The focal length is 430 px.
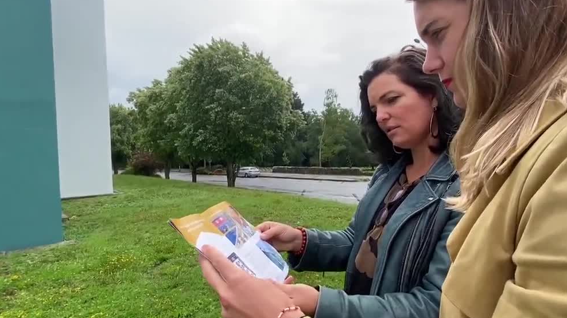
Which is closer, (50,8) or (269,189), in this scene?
(50,8)

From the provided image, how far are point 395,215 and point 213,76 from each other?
738 inches

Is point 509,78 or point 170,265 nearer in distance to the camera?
point 509,78

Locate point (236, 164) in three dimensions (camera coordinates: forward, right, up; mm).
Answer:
(21356, -2299, -254)

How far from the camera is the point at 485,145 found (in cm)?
71

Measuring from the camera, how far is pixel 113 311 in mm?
4215

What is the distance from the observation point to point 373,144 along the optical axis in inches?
79.2

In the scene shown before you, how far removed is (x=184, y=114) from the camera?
66.8ft

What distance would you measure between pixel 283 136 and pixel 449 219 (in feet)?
62.2

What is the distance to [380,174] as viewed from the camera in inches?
79.1

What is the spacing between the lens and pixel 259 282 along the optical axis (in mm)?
1062

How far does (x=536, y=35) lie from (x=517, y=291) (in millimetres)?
421

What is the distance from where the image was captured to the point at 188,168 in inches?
2262

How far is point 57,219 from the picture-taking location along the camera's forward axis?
712 centimetres

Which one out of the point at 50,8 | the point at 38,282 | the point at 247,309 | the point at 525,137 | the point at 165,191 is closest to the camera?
the point at 525,137

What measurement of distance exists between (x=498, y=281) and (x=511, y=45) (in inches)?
15.3

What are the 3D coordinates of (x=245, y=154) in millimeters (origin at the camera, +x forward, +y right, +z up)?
(20112, -1745, 209)

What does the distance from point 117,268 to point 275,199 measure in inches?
274

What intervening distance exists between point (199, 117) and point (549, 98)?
1974 centimetres

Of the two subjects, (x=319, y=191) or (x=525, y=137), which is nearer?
(x=525, y=137)

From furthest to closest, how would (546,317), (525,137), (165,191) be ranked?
(165,191), (525,137), (546,317)

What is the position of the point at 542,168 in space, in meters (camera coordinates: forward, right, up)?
(0.57, 0.35, -0.01)

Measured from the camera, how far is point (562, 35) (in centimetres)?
69
